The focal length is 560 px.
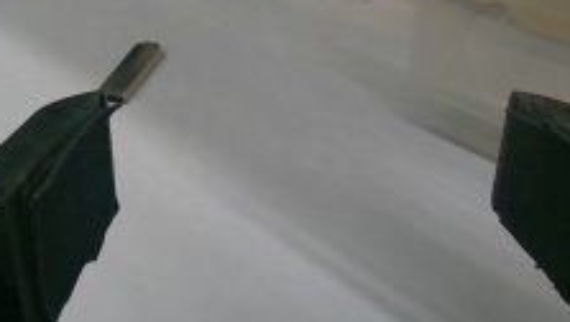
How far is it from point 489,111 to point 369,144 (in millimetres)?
43

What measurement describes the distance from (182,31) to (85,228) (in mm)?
178

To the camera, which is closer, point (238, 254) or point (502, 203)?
point (502, 203)

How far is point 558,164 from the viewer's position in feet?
0.28

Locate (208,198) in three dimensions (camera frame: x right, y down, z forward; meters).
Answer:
(-0.025, 0.011, 0.177)

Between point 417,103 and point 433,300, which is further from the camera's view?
point 417,103

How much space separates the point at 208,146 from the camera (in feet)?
0.64

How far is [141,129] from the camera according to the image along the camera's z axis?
202 mm

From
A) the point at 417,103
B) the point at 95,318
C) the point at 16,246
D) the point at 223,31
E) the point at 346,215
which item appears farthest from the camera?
the point at 223,31

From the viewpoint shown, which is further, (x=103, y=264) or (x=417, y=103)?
(x=417, y=103)

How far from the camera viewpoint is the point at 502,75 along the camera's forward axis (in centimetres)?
15.5

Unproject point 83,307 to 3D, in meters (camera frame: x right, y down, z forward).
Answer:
(-0.054, 0.039, 0.150)

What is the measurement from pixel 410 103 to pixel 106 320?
128 mm

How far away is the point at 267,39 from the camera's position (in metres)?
0.24

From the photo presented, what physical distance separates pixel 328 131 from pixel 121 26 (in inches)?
4.70

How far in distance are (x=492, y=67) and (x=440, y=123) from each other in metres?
0.05

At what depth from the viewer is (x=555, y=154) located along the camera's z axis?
0.09 meters

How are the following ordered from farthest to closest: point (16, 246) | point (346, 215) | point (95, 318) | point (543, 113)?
point (346, 215) → point (95, 318) → point (543, 113) → point (16, 246)

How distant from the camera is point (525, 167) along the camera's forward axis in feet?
0.31

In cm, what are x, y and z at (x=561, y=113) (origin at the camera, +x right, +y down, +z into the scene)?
(4.4, -0.8, 9.0)

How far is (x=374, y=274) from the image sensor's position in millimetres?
157

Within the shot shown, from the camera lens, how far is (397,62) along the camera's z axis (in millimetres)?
227

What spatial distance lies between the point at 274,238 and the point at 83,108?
8.8 centimetres
